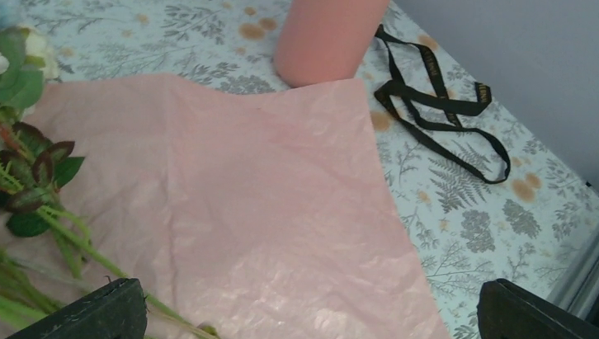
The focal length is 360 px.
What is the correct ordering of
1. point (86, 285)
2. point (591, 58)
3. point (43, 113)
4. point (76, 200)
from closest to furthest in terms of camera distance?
point (86, 285) < point (76, 200) < point (43, 113) < point (591, 58)

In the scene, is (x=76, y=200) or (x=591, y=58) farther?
(x=591, y=58)

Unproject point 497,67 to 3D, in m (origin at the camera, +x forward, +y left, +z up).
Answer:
(0.711, -0.402, 0.207)

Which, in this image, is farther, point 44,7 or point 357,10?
point 44,7

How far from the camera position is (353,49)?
1.490ft

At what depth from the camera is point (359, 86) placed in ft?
1.58

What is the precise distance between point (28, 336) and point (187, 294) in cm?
26.9

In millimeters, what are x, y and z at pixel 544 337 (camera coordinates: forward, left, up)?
(68, -48, -33)

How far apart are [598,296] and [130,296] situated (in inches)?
22.91

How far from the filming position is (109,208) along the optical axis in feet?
1.10

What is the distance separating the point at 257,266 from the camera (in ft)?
1.14

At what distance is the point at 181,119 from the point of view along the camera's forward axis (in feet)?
1.31

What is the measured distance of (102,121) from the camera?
38.0 cm

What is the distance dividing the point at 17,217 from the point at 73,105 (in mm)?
140

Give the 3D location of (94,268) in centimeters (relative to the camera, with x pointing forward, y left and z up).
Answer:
(30.5, 17.4, -8.4)

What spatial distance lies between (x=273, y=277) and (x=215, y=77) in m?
0.28

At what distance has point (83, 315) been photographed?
0.07 meters

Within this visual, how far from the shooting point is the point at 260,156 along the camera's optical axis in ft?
1.40

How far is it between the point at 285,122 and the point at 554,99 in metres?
0.54

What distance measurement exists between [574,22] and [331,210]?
555 mm

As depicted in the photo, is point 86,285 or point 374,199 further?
point 374,199

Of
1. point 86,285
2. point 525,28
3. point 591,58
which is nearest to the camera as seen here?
point 86,285

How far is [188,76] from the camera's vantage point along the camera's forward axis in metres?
0.47
